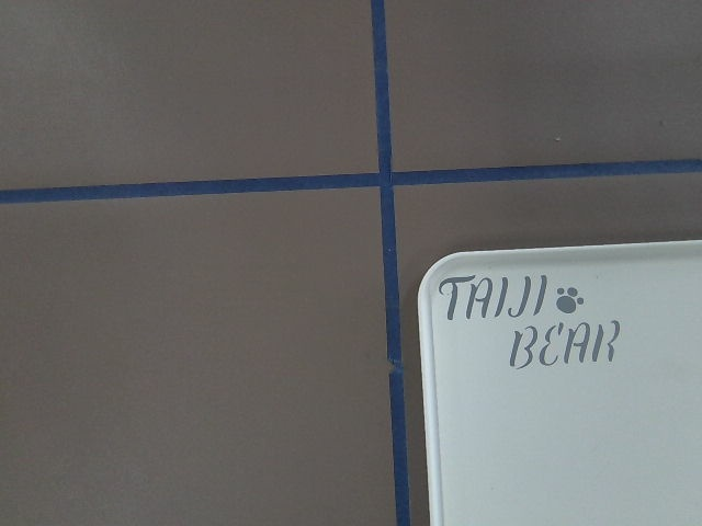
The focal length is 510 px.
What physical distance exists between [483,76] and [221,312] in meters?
0.259

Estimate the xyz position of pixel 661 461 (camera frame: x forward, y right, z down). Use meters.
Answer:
(0.367, 0.224, 0.142)

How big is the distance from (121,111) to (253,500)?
299 mm

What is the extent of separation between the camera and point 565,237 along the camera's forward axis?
1.224 ft

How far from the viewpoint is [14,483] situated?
365 millimetres

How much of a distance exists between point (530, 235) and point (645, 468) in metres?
0.188

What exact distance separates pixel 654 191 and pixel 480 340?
0.169 metres

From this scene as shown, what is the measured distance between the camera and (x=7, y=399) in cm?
36.7

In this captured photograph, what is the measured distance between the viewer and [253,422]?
1.206 feet

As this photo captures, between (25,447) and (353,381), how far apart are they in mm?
241

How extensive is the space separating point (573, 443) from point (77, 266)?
380mm

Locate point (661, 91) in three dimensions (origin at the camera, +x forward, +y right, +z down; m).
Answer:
(0.377, 0.230, -0.130)

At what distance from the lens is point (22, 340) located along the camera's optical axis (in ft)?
1.208

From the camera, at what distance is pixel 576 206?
1.227 ft

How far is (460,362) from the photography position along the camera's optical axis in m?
0.368

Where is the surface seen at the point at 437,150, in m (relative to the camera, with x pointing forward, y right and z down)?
(0.375, 0.063, -0.085)

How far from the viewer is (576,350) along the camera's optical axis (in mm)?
369

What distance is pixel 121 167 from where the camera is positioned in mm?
373
